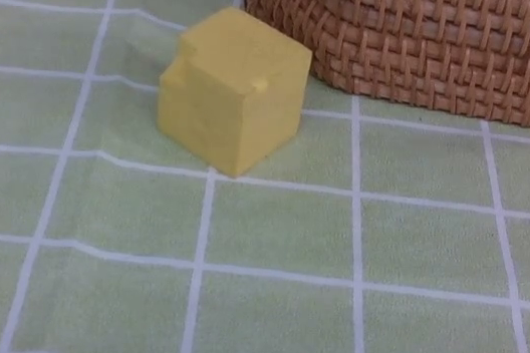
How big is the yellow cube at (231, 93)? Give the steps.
Actual span: about 4.8 cm
Endpoints: (196, 155), (271, 27)
Span in the image = sqrt((271 - 196)^2 + (155 - 27)^2) = 148 px
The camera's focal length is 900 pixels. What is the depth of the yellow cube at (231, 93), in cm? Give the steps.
Distance = focal length * actual span / span in the image = 900 * 4.8 / 148 = 29.2 cm
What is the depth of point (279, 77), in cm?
28.4
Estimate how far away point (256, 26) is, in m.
0.296
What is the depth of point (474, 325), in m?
0.269
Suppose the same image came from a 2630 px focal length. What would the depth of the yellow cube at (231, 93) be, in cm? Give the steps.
Distance = focal length * actual span / span in the image = 2630 * 4.8 / 148 = 85.3 cm
